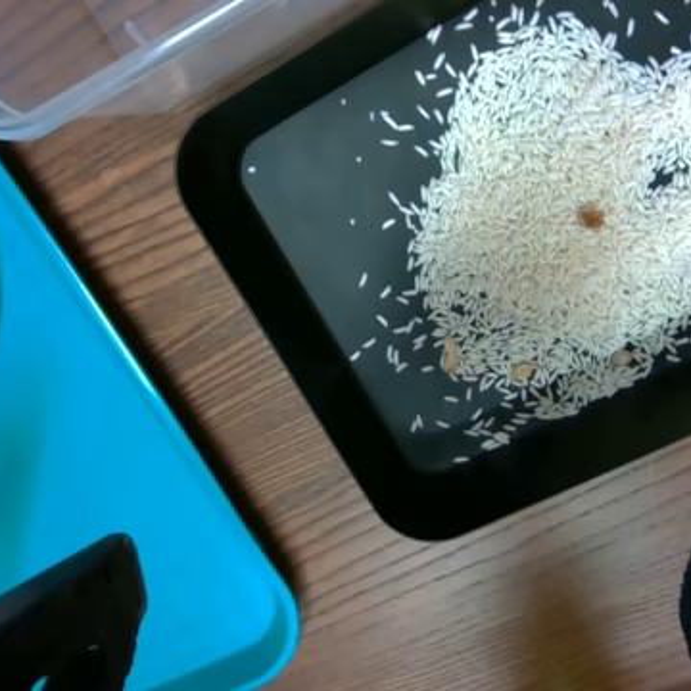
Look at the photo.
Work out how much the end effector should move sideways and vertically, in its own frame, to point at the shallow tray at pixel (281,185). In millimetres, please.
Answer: The sideways and vertical offset from the gripper's axis to the shallow tray at pixel (281,185) is 54 millimetres left and 24 millimetres up.
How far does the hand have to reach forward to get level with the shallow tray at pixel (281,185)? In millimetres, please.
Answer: The approach-axis offset between the TCP and the shallow tray at pixel (281,185) is 188 millimetres.
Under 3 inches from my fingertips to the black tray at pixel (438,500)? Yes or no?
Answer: No
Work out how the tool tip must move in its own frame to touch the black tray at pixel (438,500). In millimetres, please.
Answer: In the end effector's own frame, reaching the black tray at pixel (438,500) takes a move of 12 millimetres right, 112 millimetres down and 158 millimetres forward.
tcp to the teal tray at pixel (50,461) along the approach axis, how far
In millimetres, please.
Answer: Moving straight along its axis, the tool tip reaches the level of the teal tray at pixel (50,461) after 174 millimetres.
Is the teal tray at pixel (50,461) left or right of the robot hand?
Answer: From the hand's current position, the teal tray at pixel (50,461) is to the left.
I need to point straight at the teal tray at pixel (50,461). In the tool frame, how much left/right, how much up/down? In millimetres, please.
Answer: The alignment correction needed for the teal tray at pixel (50,461) in the gripper's own frame is 173 millimetres left and 104 millimetres down.
